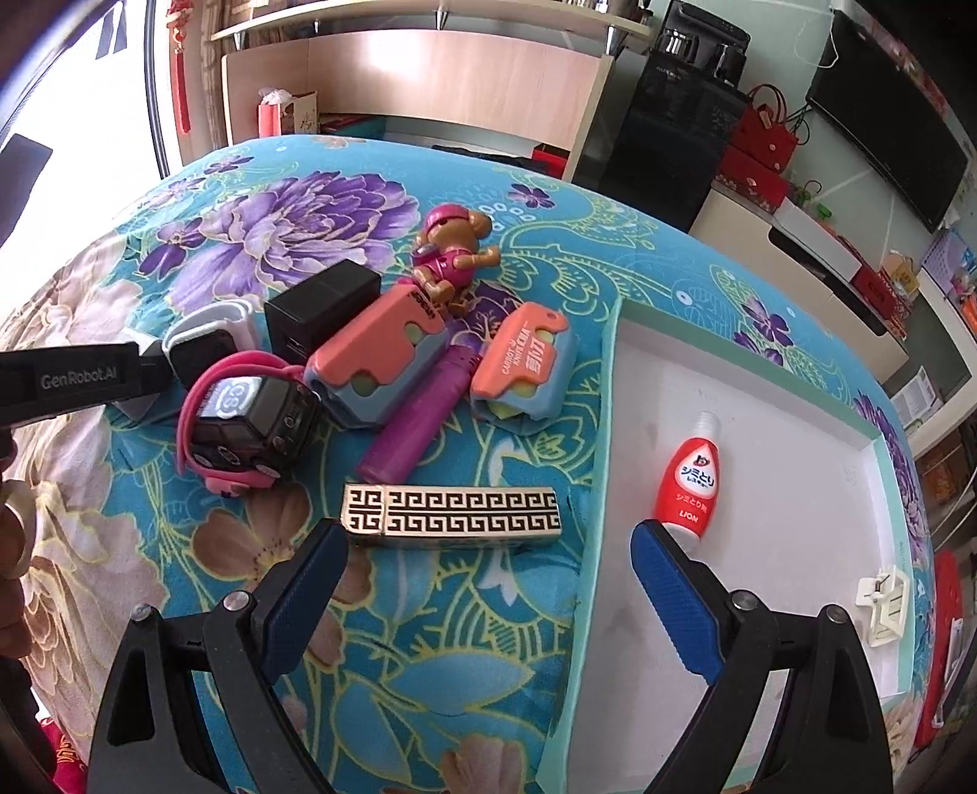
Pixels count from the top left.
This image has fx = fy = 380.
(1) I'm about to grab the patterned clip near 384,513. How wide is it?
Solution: 21 millimeters.
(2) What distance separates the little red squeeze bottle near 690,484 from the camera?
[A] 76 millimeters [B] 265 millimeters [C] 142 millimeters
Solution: C
